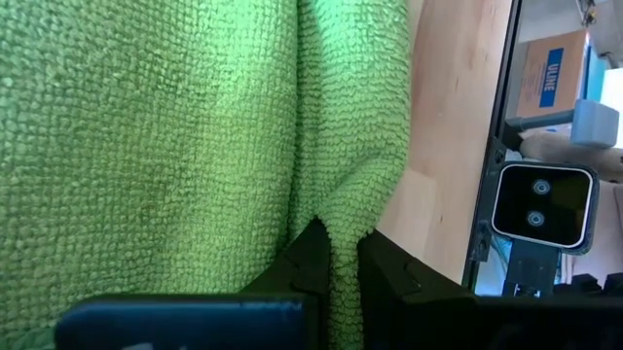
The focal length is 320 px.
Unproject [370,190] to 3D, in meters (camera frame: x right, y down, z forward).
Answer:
(0.017, 0.004, 0.098)

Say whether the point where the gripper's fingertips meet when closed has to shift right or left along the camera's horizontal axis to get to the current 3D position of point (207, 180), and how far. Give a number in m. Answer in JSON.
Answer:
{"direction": "left", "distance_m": 0.045}

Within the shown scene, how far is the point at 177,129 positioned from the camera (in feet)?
0.33

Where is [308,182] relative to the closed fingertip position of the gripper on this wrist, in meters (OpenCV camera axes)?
(-0.012, -0.017, 0.004)

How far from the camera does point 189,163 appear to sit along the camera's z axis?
10.3 cm

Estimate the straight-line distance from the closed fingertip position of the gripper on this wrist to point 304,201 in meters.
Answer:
0.02

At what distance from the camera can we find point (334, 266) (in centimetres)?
8.6

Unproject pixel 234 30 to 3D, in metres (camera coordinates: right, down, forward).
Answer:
(-0.027, -0.050, 0.105)

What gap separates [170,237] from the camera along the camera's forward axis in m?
0.10

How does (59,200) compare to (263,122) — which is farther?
(263,122)

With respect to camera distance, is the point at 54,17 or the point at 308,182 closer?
the point at 54,17

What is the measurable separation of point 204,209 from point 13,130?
52 mm

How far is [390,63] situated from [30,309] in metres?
0.12

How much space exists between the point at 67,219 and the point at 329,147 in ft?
0.26

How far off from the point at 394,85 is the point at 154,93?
7.5 cm

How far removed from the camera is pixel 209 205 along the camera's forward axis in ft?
0.34

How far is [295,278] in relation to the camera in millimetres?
64

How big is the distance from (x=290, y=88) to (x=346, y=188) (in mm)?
40

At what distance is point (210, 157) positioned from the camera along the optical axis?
0.10 metres

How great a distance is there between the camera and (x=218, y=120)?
0.344ft

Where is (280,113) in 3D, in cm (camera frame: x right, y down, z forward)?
(-1.1, -2.2, 10.8)

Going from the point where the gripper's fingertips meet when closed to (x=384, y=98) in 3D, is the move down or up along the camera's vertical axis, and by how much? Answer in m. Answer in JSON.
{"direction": "up", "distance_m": 0.045}

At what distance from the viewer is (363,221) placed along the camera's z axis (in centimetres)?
9.5

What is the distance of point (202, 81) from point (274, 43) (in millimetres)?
27
